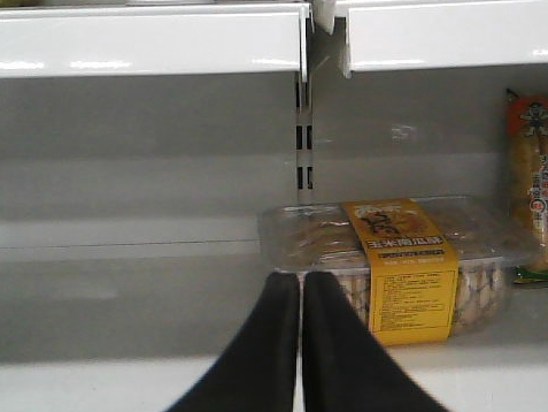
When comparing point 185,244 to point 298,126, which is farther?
point 185,244

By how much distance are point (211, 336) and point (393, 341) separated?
0.17 meters

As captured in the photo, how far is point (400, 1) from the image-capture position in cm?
24.0

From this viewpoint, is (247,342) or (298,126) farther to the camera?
(298,126)

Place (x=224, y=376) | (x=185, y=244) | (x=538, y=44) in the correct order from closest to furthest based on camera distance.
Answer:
(x=224, y=376) < (x=538, y=44) < (x=185, y=244)

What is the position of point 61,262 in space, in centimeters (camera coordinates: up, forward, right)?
(-6.7, 70.2, -25.4)

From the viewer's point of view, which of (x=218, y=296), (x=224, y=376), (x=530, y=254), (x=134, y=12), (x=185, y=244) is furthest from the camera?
(x=185, y=244)

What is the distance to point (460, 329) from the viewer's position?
19.65 inches

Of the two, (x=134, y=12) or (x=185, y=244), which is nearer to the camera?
(x=134, y=12)

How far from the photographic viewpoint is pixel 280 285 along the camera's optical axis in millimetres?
109

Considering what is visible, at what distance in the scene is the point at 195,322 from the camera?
563 millimetres

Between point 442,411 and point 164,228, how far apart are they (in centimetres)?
63.2

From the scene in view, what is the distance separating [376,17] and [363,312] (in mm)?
297

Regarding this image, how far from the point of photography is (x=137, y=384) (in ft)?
1.58

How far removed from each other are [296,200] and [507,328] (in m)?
0.27

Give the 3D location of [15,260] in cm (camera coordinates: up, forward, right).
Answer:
(-6.5, 70.9, -31.0)

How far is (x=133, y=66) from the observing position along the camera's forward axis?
10.57 inches

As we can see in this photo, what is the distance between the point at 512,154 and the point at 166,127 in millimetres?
381

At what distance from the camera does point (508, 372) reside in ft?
1.52

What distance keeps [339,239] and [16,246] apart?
41.5 centimetres

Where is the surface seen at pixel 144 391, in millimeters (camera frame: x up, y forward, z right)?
(-148, 474, -103)

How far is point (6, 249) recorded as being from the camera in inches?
27.76

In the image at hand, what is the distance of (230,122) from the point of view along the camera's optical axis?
636 mm
